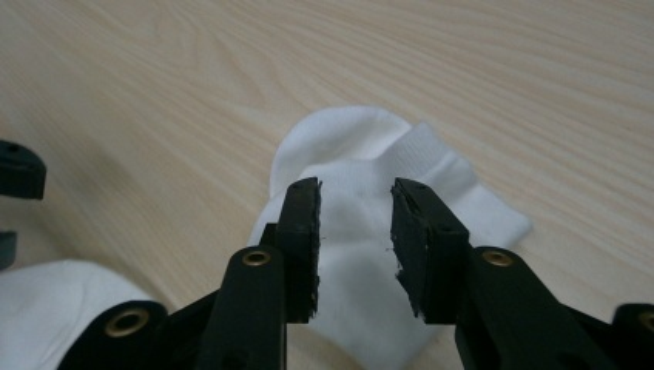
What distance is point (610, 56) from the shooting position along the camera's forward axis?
0.571 feet

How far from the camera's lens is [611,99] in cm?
16.2

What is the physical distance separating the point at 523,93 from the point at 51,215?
24.2 centimetres

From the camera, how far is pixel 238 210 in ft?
0.51

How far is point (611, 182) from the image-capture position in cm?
14.3

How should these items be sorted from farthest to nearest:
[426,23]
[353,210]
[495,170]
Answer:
[426,23]
[495,170]
[353,210]

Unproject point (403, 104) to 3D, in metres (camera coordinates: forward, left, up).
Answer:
(0.172, -0.040, 0.042)

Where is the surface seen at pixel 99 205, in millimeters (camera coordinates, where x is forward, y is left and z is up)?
(162, 110, -10)

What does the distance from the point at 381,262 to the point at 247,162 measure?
8.8 centimetres

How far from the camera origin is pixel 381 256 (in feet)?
0.36

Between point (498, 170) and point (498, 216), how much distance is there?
29mm

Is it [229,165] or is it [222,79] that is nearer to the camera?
[229,165]

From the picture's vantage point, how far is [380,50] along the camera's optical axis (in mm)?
191

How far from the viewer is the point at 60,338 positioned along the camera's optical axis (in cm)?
13.0

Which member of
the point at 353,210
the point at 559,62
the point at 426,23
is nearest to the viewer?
the point at 353,210

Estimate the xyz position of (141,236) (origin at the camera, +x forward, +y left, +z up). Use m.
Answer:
(0.153, 0.084, -0.023)

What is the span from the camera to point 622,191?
0.14 metres

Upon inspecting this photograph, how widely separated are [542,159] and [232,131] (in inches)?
5.90

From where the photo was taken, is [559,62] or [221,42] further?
[221,42]

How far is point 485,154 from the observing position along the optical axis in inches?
6.08

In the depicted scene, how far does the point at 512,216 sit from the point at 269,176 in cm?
10.7

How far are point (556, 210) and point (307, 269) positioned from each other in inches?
4.82

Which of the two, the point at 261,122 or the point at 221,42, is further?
the point at 221,42
